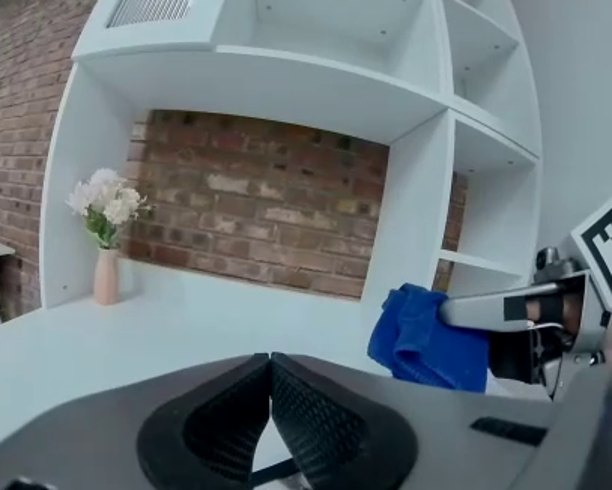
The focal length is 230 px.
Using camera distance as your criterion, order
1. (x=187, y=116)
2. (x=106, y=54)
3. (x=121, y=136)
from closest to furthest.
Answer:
(x=106, y=54) → (x=121, y=136) → (x=187, y=116)

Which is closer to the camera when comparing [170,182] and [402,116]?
[402,116]

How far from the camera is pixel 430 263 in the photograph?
365mm

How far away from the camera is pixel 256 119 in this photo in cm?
58.1

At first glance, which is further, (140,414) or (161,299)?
(161,299)

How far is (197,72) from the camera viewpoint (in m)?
0.328

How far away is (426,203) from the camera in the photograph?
0.398 meters

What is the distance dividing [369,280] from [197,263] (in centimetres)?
47.0

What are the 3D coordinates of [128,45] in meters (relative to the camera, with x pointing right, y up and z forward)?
(-0.281, 0.338, 0.232)

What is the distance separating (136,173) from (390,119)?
688 mm

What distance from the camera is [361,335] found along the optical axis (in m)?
0.557

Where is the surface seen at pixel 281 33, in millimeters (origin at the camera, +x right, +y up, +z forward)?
(-44, 586, 493)

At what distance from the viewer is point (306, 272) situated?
0.653 metres

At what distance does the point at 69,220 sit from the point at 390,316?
581 mm

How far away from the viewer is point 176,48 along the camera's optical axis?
0.258 m

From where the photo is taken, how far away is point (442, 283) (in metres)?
0.699

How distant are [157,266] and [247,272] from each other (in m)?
0.248

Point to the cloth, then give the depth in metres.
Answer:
(429, 337), 0.185 metres
